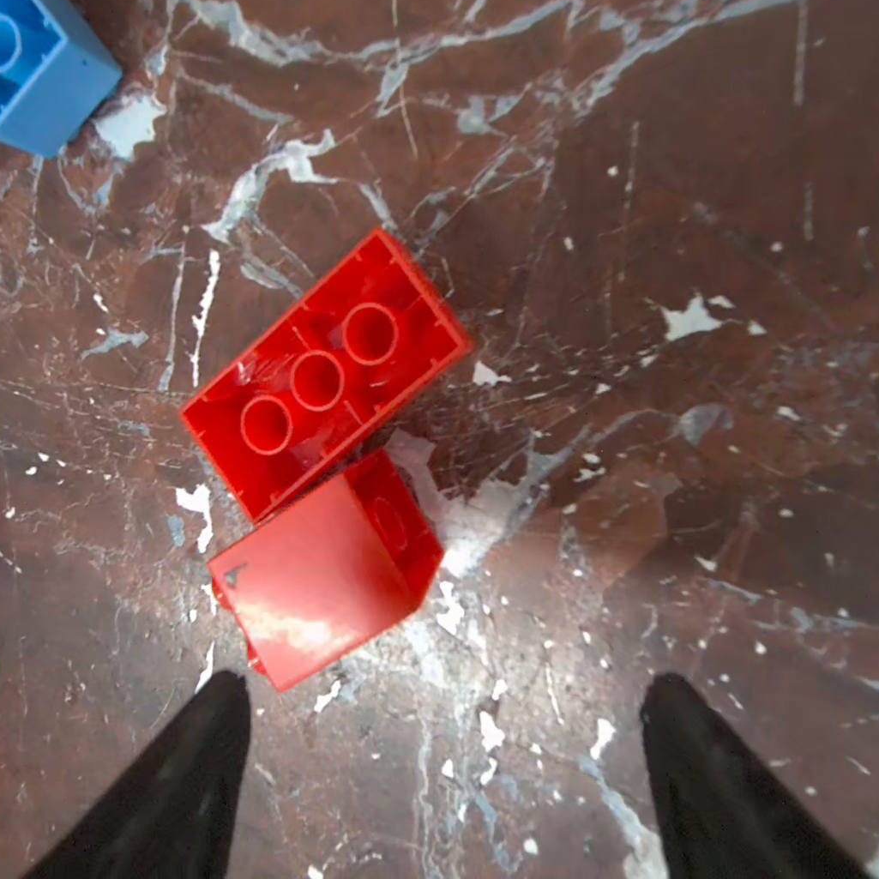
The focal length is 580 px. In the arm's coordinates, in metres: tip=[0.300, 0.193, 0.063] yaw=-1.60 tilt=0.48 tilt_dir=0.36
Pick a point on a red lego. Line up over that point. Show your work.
Red lego: at (370, 334)
Spot straight below the gripper: (485, 572)
Error right in the image ≈ -0.025 m
Error up in the image ≈ 0.056 m
Image right, in the arm's axes = (cos(yaw), sin(yaw)) = (cos(-1.60), sin(-1.60)) = (-0.029, -1.000)
Image up, in the arm's axes = (-sin(yaw), cos(yaw)) = (1.000, -0.029)
Move = error right * image right + error up * image up = -0.025 * (-0.029, -1.000) + 0.056 * (1.000, -0.029) = (0.057, 0.023) m
New position = tip + move = (0.300, 0.193) + (0.057, 0.023) = (0.357, 0.216) m
Length of the move = sqrt(0.057^2 + 0.023^2) = 0.061 m
Lined up to begin with (within 0.02 m)? 0.061 >= 0.02, so no
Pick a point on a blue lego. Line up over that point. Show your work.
Blue lego: at (16, 51)
Spot straight below the gripper: (485, 572)
Error right in the image ≈ -0.115 m
Error up in the image ≈ 0.122 m
Image right, in the arm's axes = (cos(yaw), sin(yaw)) = (cos(-1.60), sin(-1.60)) = (-0.029, -1.000)
Image up, in the arm's axes = (-sin(yaw), cos(yaw)) = (1.000, -0.029)
Move = error right * image right + error up * image up = -0.115 * (-0.029, -1.000) + 0.122 * (1.000, -0.029) = (0.125, 0.111) m
New position = tip + move = (0.300, 0.193) + (0.125, 0.111) = (0.425, 0.304) m
Length of the move = sqrt(0.125^2 + 0.111^2) = 0.167 m
Lined up to begin with (within 0.02 m)? 0.167 >= 0.02, so no
